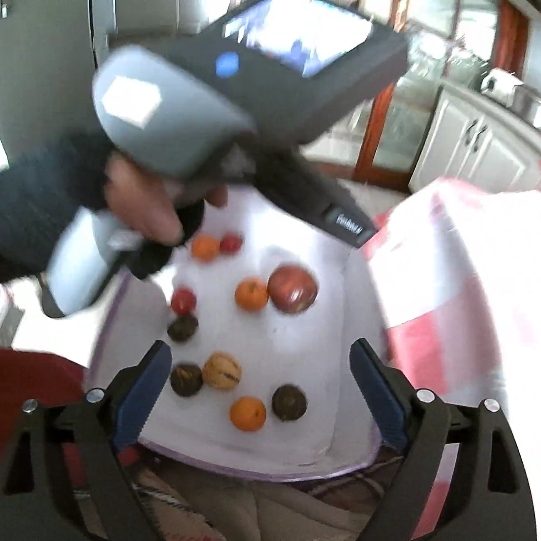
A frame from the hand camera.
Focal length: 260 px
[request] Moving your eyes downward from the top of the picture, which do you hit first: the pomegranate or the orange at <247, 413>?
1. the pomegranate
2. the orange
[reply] 1
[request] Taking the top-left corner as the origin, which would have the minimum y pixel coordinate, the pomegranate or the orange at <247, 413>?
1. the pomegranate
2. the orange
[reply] 1
